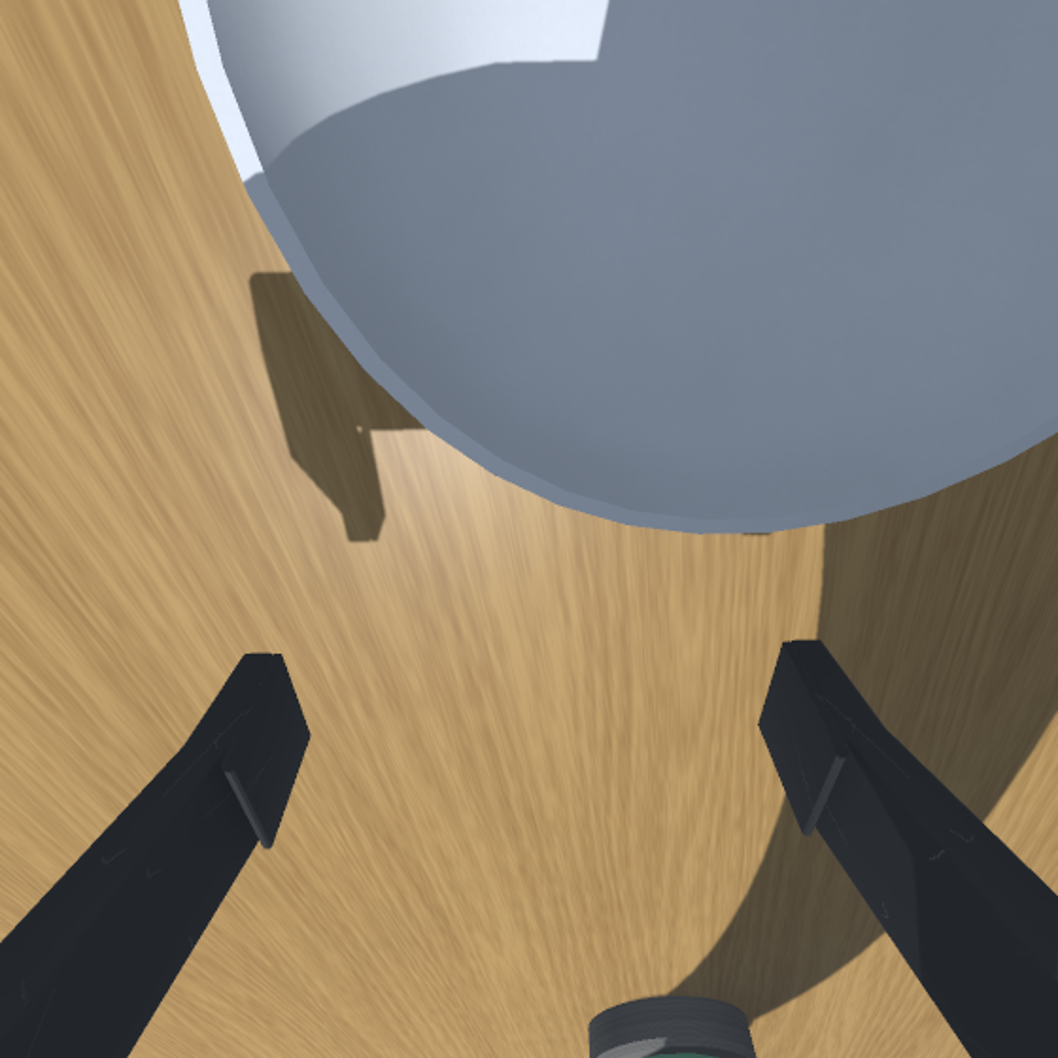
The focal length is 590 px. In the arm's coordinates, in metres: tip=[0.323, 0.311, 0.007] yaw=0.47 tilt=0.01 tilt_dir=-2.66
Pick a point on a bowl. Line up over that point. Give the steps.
Bowl: at (671, 235)
Spot straight below the gripper: (531, 550)
Gap right in the image ≈ 0.026 m
Gap up in the image ≈ 0.072 m
Image right, in the arm's axes = (cos(yaw), sin(yaw)) = (cos(0.47), sin(0.47)) = (0.892, 0.453)
Image up, in the arm's axes = (-sin(yaw), cos(yaw)) = (-0.453, 0.892)
Move = gap right × image right + gap up × image up = 0.026 × (0.892, 0.453) + 0.072 × (-0.453, 0.892) = (-0.009, 0.076) m
Goal = tip + move = (0.323, 0.311) + (-0.009, 0.076) = (0.314, 0.387) m
Distance to move = √((-0.009)² + 0.076²) = 0.077 m
Lined up before moving (within 0.02 m)? 0.077 ≥ 0.02, so no
